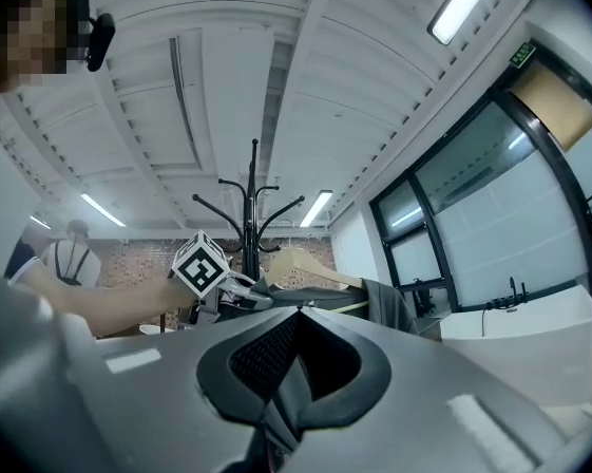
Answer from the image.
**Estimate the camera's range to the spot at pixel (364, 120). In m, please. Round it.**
1.5 metres

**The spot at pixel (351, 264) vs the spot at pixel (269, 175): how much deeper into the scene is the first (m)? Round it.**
1.0 metres

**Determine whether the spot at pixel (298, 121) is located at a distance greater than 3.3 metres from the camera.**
nope

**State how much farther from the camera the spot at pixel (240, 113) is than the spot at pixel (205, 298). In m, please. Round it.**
0.9 metres

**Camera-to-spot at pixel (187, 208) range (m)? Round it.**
2.8 metres

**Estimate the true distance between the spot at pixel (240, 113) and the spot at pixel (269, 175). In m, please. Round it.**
1.0 metres

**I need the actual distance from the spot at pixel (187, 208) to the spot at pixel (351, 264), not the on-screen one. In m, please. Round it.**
3.5 metres

